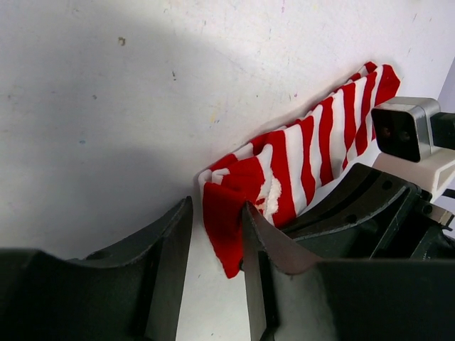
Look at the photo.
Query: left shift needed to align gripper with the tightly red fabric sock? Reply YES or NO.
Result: NO
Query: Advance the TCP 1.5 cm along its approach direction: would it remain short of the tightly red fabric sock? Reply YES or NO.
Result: YES
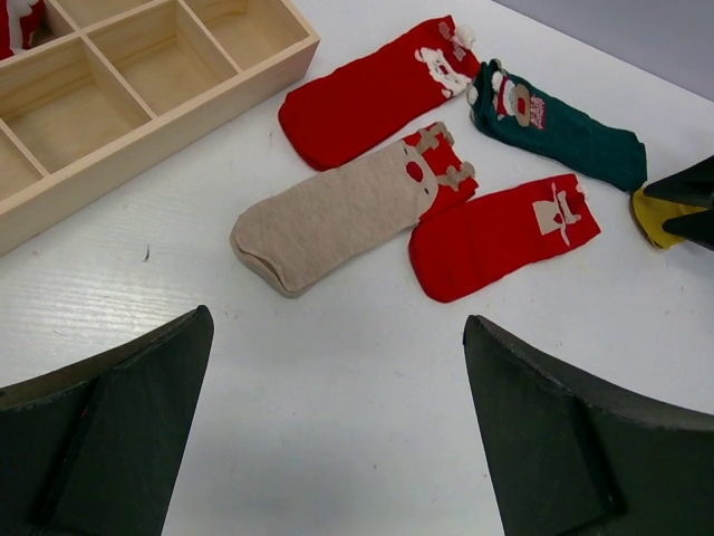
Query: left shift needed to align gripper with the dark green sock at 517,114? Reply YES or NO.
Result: NO
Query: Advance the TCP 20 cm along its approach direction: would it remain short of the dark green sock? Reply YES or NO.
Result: YES
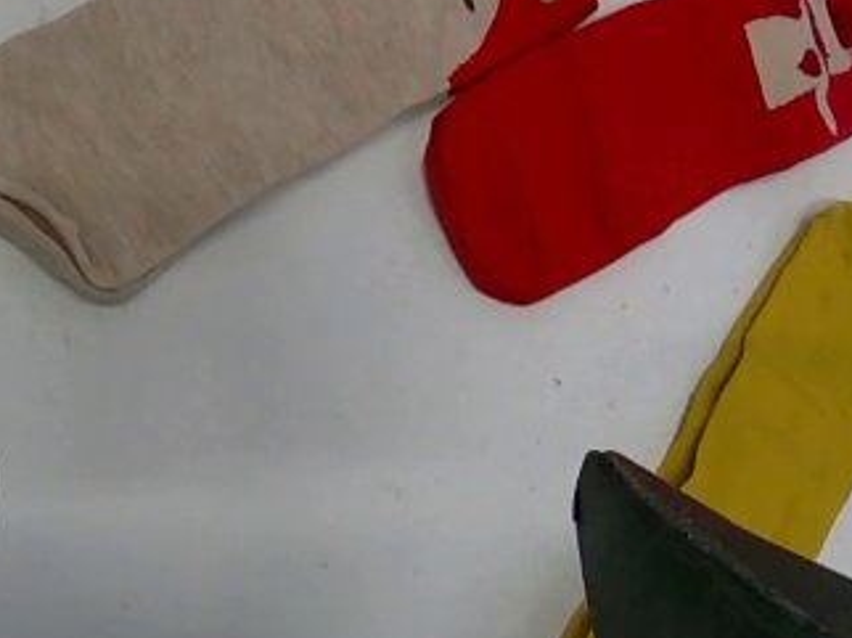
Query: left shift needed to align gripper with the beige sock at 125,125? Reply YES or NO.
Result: YES
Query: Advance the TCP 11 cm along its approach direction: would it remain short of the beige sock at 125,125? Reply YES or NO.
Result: YES
